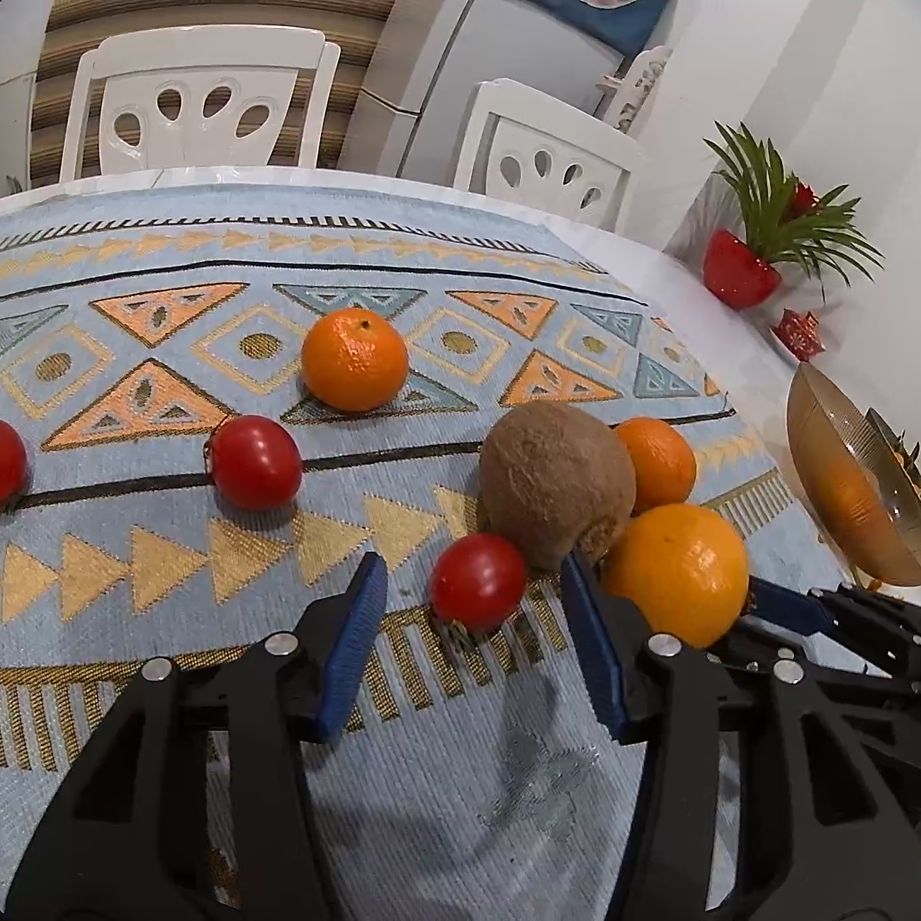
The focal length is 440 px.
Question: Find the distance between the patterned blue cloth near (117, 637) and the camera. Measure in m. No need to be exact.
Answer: roughly 0.08 m

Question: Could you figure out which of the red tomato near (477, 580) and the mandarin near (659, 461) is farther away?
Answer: the mandarin

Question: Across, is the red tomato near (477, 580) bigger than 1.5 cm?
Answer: yes

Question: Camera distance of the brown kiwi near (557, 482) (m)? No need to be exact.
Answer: roughly 0.12 m

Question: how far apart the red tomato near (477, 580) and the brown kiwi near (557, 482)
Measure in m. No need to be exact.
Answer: roughly 0.04 m

